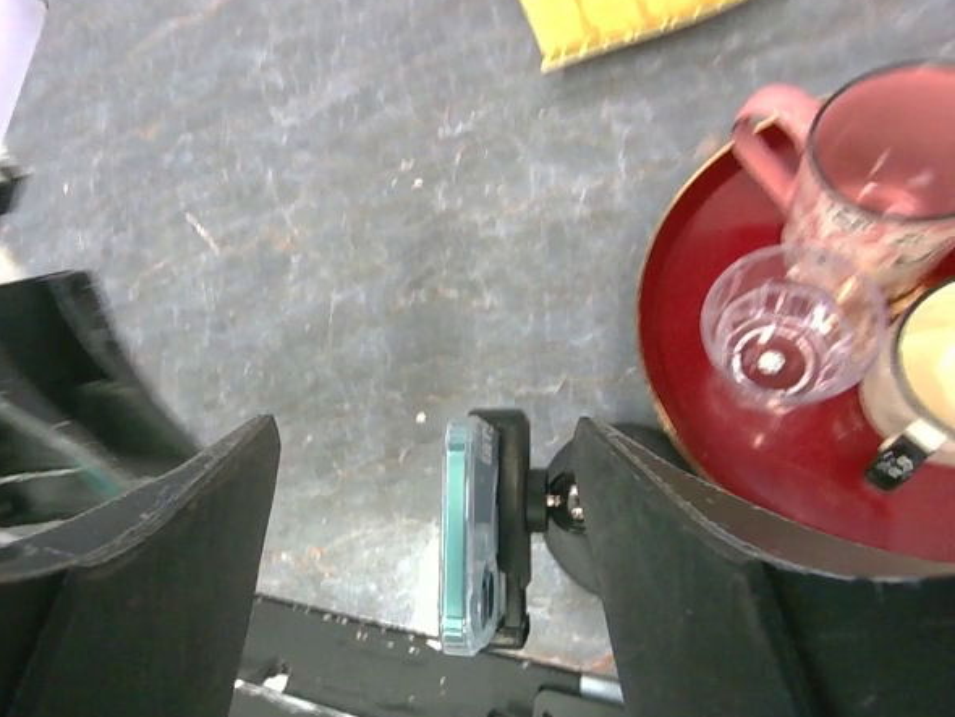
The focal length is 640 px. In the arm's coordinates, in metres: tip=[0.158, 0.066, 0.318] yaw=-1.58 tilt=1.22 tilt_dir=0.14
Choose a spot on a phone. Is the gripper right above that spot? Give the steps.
Phone: pixel (471, 614)
Where the gripper would land: (539, 480)
Offset right in the image ≈ -0.012 m
Offset up in the image ≈ -0.046 m
Image right, in the arm's axes = (cos(yaw), sin(yaw)) = (cos(-1.58), sin(-1.58)) = (-0.009, -1.000)
Image up, in the arm's axes = (-sin(yaw), cos(yaw)) = (1.000, -0.009)
Move = offset right × image right + offset up × image up = -0.012 × (-0.009, -1.000) + (-0.046) × (1.000, -0.009) = (-0.046, 0.012) m
Goal = tip + move = (0.158, 0.066) + (-0.046, 0.012) = (0.112, 0.078) m
Distance to move = √((-0.046)² + 0.012²) = 0.048 m
Lined up (within 0.02 m)? 0.048 ≥ 0.02, so no
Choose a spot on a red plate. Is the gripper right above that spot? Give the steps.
Red plate: pixel (798, 462)
Where the gripper would land: (539, 480)
Offset right in the image ≈ 0.119 m
Offset up in the image ≈ 0.023 m
Image right, in the arm's axes = (cos(yaw), sin(yaw)) = (cos(-1.58), sin(-1.58)) = (-0.009, -1.000)
Image up, in the arm's axes = (-sin(yaw), cos(yaw)) = (1.000, -0.009)
Move = offset right × image right + offset up × image up = 0.119 × (-0.009, -1.000) + 0.023 × (1.000, -0.009) = (0.022, -0.119) m
Goal = tip + move = (0.158, 0.066) + (0.022, -0.119) = (0.180, -0.053) m
Distance to move = √(0.022² + (-0.119)²) = 0.121 m
Lined up (within 0.02 m)? 0.121 ≥ 0.02, so no
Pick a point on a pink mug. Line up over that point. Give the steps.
Pink mug: pixel (870, 190)
Where the gripper would land: (539, 480)
Offset right in the image ≈ 0.170 m
Offset up in the image ≈ 0.161 m
Image right, in the arm's axes = (cos(yaw), sin(yaw)) = (cos(-1.58), sin(-1.58)) = (-0.009, -1.000)
Image up, in the arm's axes = (-sin(yaw), cos(yaw)) = (1.000, -0.009)
Move = offset right × image right + offset up × image up = 0.170 × (-0.009, -1.000) + 0.161 × (1.000, -0.009) = (0.159, -0.171) m
Goal = tip + move = (0.158, 0.066) + (0.159, -0.171) = (0.317, -0.105) m
Distance to move = √(0.159² + (-0.171)²) = 0.233 m
Lined up already (within 0.02 m)? 0.233 ≥ 0.02, so no
